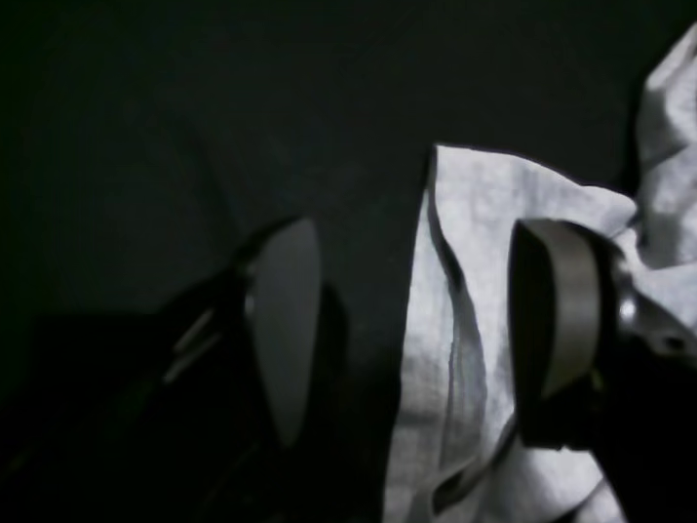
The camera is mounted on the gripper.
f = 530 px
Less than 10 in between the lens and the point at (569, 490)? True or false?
True
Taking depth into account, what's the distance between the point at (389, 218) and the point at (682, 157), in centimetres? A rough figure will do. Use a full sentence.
The direct distance between the point at (389, 218) and the point at (682, 157) works out to 15 cm.
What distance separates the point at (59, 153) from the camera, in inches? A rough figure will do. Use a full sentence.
Seen from the camera, the point at (59, 153) lies at a depth of 9 in.
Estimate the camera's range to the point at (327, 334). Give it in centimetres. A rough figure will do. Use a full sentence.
The distance from the camera to the point at (327, 334) is 22 cm.
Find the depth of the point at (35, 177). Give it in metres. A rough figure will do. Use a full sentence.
Along the camera's viewing axis, the point at (35, 177) is 0.23 m out.
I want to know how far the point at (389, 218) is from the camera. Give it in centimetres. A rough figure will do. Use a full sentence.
From the lens, the point at (389, 218) is about 24 cm away.
